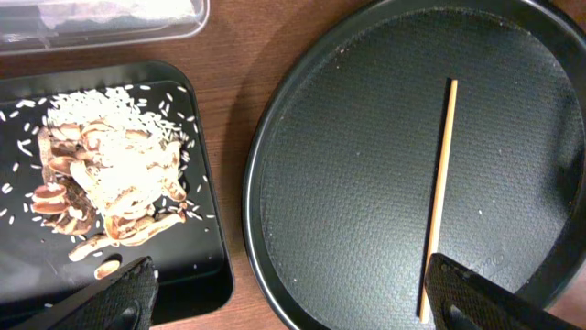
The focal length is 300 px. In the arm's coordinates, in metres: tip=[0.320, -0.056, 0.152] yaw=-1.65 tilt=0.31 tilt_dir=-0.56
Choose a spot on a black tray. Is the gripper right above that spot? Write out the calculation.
Black tray: at (41, 278)
Spot straight below the gripper: (264, 171)
Offset right in the picture ≈ -0.180 m
Offset up in the picture ≈ -0.084 m
Picture right, in the arm's axes = (cos(yaw), sin(yaw)) = (cos(-1.65), sin(-1.65)) = (-0.079, -0.997)
Picture up, in the arm's axes = (-sin(yaw), cos(yaw)) = (0.997, -0.079)
Move = offset right * picture right + offset up * picture up = -0.180 * (-0.079, -0.997) + (-0.084) * (0.997, -0.079) = (-0.070, 0.186) m
Target = tip + move = (0.320, -0.056) + (-0.070, 0.186) = (0.250, 0.130) m
Length of the move = sqrt((-0.070)^2 + 0.186^2) = 0.199 m
Lined up (within 0.02 m)? 0.199 >= 0.02, so no
